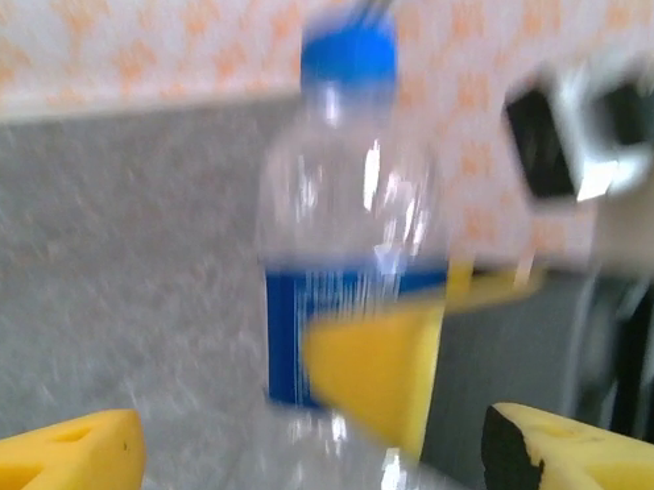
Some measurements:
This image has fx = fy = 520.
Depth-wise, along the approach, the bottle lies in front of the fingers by 2.3 inches.
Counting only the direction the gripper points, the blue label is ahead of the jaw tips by 2.0 inches.
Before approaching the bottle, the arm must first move 0.4 inches right and 0.5 inches up.
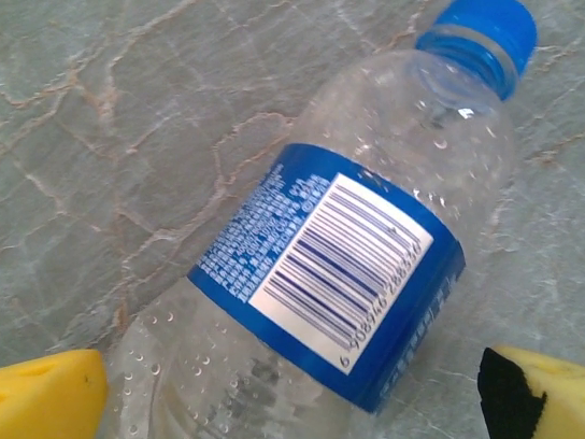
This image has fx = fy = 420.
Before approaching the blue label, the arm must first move 0.4 inches right and 1.0 inches up.
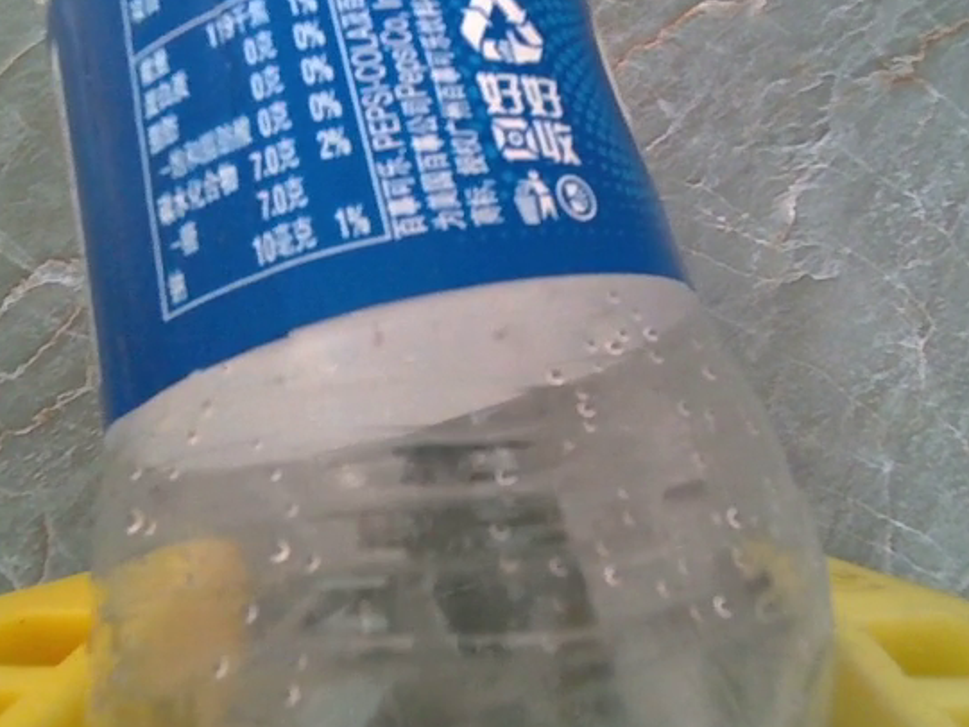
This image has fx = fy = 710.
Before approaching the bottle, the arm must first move 0.1 inches left and 1.5 inches up.
